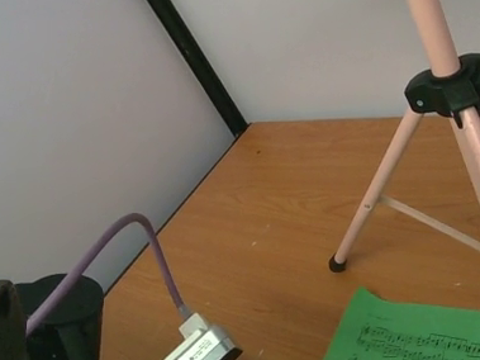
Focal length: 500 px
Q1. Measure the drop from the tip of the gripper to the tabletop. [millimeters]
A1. Approximately 375 mm

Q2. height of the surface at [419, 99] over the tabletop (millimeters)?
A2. Approximately 254 mm

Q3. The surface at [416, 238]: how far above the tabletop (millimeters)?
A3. Approximately 0 mm

